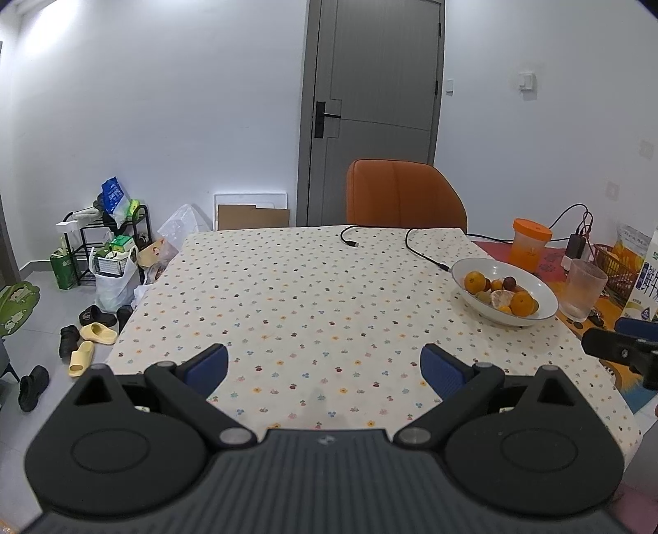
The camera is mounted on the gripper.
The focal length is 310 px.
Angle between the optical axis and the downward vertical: 63 deg
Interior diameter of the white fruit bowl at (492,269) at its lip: 19 cm
